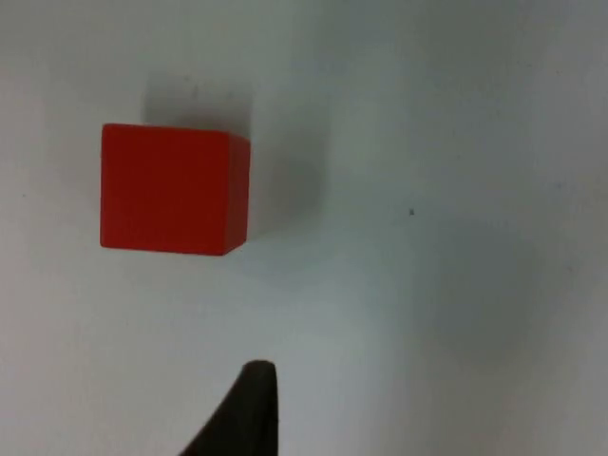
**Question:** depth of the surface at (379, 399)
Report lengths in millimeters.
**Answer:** That's 273 mm.

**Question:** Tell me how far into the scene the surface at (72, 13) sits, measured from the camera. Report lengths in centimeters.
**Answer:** 27.1 cm or so.

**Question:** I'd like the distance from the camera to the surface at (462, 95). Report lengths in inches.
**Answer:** 10.2 in, roughly.

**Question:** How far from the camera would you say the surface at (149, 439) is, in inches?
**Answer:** I'd say 11.2 in.

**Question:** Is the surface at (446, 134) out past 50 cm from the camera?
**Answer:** No.

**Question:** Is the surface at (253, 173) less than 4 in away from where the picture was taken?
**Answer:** No.

